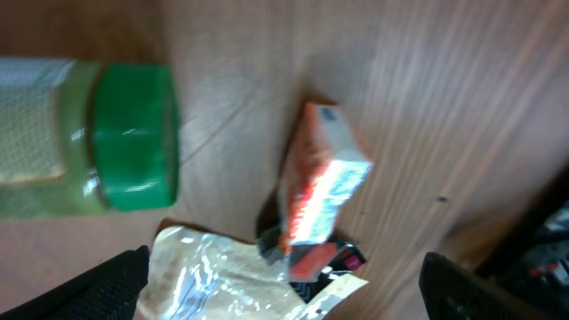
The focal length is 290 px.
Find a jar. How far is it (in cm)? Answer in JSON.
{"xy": [90, 111], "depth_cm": 10.0}
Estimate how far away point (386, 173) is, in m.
0.234
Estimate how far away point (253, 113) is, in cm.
17.5
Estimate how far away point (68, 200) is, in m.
0.106
